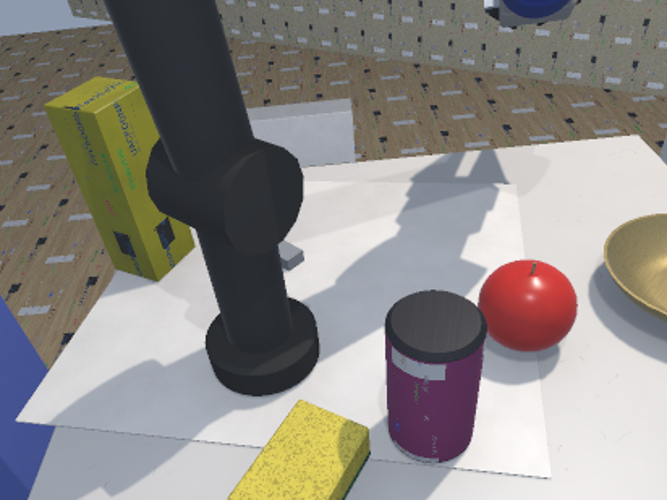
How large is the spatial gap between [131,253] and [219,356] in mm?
196

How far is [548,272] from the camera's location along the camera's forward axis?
1.539 feet

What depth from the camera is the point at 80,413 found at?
0.484 meters

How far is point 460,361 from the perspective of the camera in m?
0.348

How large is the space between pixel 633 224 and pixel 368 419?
0.338 meters

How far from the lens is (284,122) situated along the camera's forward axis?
2518 millimetres

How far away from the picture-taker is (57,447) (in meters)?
0.459

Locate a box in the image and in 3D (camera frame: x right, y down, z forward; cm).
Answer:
(114, 173), at (-20.5, -7.1, 53.9)

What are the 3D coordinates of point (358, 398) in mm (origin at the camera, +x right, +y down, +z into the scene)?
(21, 126, 472)

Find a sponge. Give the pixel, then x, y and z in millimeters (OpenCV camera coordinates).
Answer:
[301,479], at (-22, 158, 380)

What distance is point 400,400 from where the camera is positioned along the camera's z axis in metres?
0.386

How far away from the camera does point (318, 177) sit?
770 millimetres

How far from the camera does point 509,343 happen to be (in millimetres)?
474

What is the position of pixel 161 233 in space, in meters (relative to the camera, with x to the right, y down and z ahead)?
(-0.183, -0.017, 0.606)

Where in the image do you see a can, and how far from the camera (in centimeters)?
(433, 372), 35.2 centimeters
